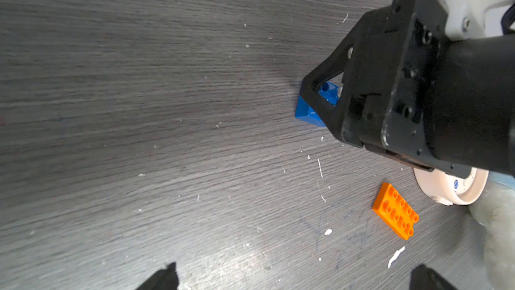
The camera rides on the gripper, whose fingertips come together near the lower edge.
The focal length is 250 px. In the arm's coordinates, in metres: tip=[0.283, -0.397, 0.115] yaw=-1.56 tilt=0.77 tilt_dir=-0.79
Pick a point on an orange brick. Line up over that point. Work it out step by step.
Orange brick: pixel (392, 208)
Going straight down, the gripper lands at: (209, 225)
Offset right in the image: about 0.191 m
Offset up in the image: about -0.010 m (measured in the arm's xy plane; from this camera angle, the point appears above the landing spot)
Image right, in the arm's axes = (cos(yaw), sin(yaw)) = (cos(-1.56), sin(-1.56)) = (0.011, -1.000)
Image up, in the arm's axes = (-sin(yaw), cos(yaw)) = (1.000, 0.011)
Move = offset right * image right + offset up * image up = 0.191 * (0.011, -1.000) + (-0.010) * (1.000, 0.011) = (-0.008, -0.191) m
Target = tip + move = (0.283, -0.397) + (-0.008, -0.191) = (0.275, -0.588) m
Distance to move = sqrt((-0.008)^2 + (-0.191)^2) = 0.191 m
Already lined up (within 0.02 m)? 0.191 >= 0.02, so no
